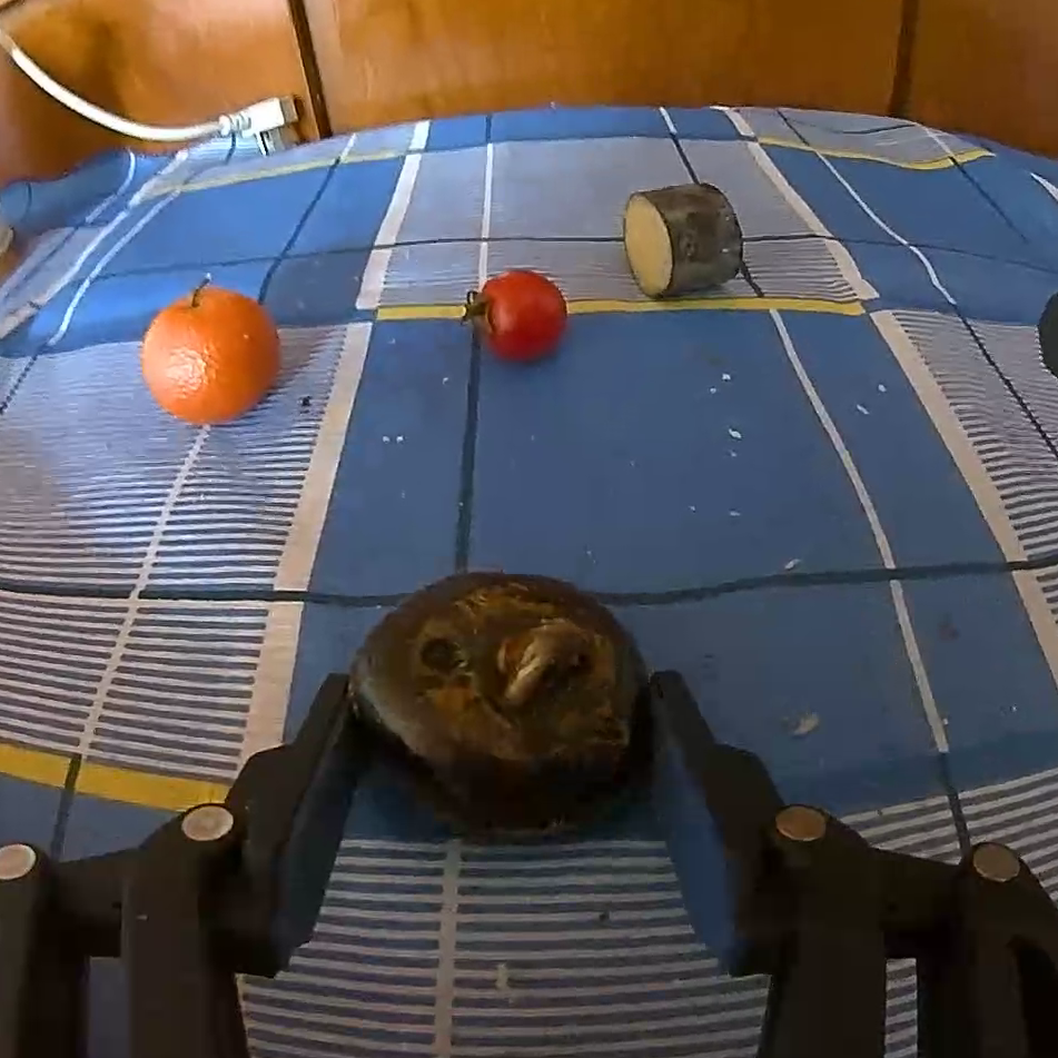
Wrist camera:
<question>Is it false that the cut dark-skinned chunk is closer to the camera than the dark brown round fruit near 500,698?</question>
<answer>yes</answer>
<question>If a person looks straight into the lens, is the cut dark-skinned chunk on their left side relative to the dark brown round fruit near 500,698?</question>
<answer>yes</answer>
<question>Would a student be correct in claiming the camera is closer to the cut dark-skinned chunk than to the dark brown round fruit near 500,698?</question>
<answer>no</answer>
<question>Two claims: the dark brown round fruit near 500,698 is to the left of the cut dark-skinned chunk, or the dark brown round fruit near 500,698 is to the right of the cut dark-skinned chunk, from the camera's view. Which direction appears in the true claim: right or left?</question>
<answer>left</answer>
